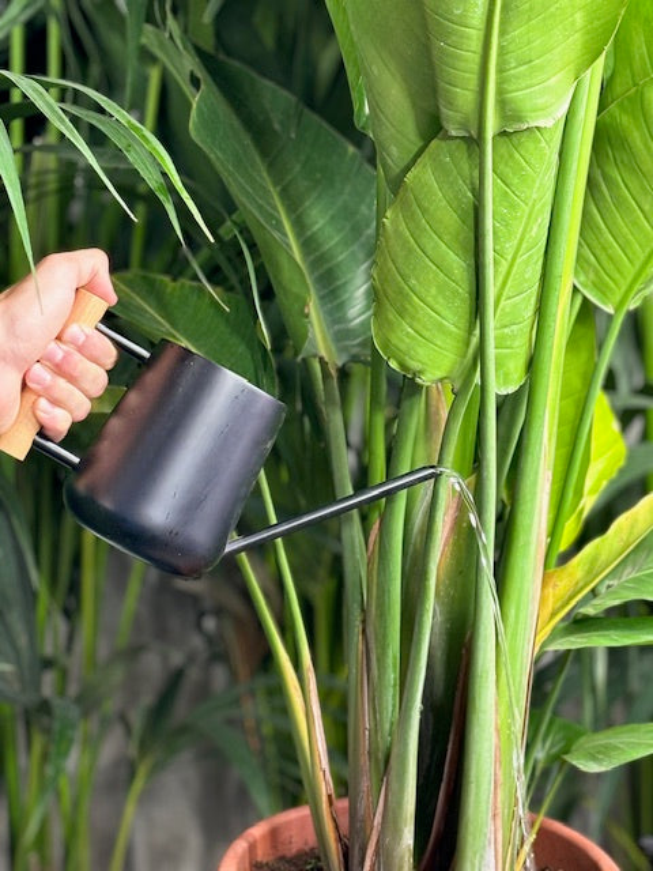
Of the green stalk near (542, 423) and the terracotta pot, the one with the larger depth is the terracotta pot.
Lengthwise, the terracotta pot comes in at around 0.33 m.
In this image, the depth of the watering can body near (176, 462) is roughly 0.99 m.
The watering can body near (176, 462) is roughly 0.13 m across.
